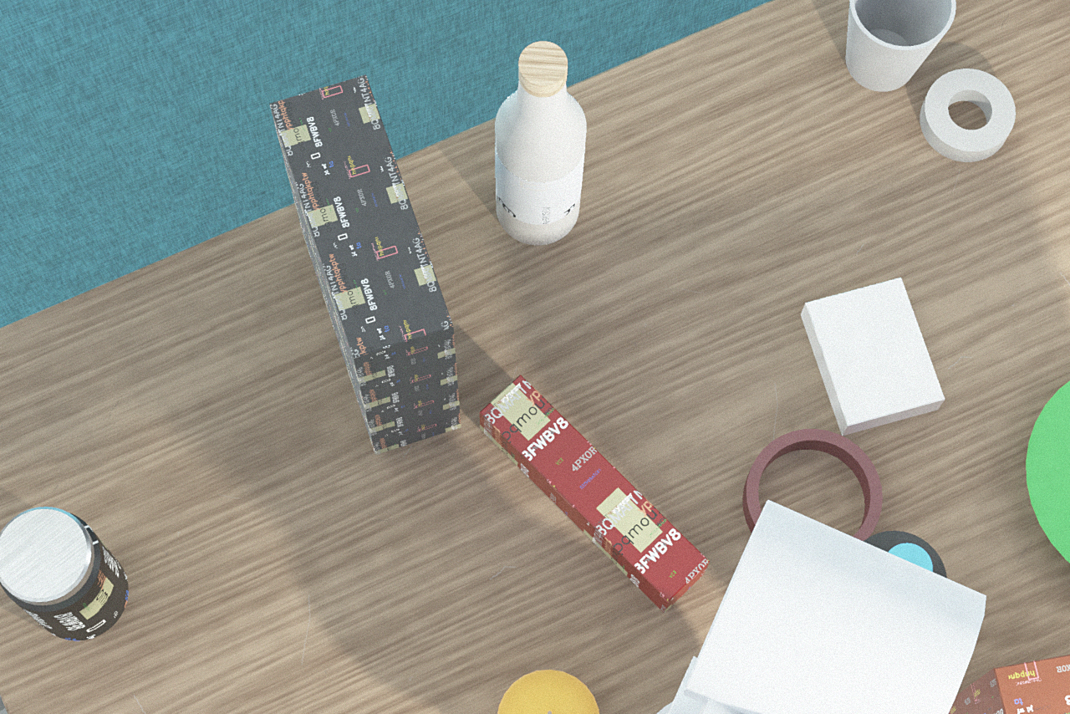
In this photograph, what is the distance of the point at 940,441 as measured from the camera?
56.48 inches

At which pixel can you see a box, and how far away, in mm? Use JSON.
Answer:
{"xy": [872, 356], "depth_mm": 1425}

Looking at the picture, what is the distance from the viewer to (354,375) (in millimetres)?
1326

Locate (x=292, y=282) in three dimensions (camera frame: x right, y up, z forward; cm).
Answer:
(-17.2, 5.3, 146.5)

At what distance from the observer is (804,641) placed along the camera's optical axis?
3.134 feet

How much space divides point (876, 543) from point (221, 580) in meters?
0.44

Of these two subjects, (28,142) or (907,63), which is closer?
(907,63)

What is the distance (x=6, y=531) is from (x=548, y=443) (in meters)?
0.36

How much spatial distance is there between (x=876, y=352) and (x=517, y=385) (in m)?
0.25

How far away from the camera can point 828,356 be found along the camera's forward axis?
1.43m

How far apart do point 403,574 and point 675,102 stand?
0.40 m

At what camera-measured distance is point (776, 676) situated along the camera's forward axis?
96.0 cm

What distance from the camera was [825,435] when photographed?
1410 millimetres

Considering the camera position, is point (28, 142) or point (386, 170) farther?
point (28, 142)

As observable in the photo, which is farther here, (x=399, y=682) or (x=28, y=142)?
(x=28, y=142)

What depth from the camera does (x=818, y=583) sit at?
0.96 metres

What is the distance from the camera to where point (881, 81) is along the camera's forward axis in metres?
1.50

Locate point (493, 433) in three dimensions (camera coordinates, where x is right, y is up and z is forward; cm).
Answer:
(-2.8, -5.2, 140.8)
